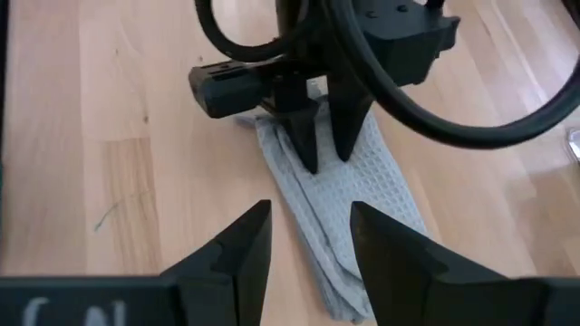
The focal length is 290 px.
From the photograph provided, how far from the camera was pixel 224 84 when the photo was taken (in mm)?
174

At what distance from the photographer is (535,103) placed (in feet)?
1.205

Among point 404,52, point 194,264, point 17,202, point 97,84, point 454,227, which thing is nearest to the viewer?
point 194,264

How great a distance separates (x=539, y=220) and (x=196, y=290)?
38.6 centimetres

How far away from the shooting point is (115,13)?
0.268 m

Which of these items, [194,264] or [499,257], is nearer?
[194,264]

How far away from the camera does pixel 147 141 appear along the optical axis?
23.6 cm

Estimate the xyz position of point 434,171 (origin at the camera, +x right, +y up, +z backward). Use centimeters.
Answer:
(14.4, -0.8, -29.4)

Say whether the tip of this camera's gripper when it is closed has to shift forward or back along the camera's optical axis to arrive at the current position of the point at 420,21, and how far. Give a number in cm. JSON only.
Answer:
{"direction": "forward", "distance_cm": 4.7}

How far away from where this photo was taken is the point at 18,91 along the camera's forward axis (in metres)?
0.225

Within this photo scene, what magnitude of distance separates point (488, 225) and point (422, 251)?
0.279m

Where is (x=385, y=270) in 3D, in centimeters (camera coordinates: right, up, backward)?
(2.5, -2.8, -7.7)

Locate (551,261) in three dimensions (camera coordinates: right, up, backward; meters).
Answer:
(0.260, -0.098, -0.292)

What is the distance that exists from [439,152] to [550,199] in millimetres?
141

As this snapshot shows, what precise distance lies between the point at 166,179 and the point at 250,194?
0.066 metres

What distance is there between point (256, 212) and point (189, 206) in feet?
0.506

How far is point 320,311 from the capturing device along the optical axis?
0.735ft

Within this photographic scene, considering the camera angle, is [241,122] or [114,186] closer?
[114,186]

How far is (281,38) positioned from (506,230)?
0.285m

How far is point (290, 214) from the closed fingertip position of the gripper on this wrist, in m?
0.137

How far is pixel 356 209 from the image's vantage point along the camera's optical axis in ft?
0.331

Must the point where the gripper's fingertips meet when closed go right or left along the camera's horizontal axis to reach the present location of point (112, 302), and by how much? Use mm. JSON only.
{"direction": "left", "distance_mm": 32}

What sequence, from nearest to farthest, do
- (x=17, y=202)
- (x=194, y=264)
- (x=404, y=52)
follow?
(x=194, y=264), (x=404, y=52), (x=17, y=202)

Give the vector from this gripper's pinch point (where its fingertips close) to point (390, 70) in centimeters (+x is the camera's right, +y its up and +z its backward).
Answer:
(4.4, 6.9, -5.1)

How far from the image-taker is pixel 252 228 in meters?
0.077

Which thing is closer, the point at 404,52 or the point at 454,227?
the point at 404,52

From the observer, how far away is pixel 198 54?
274 mm
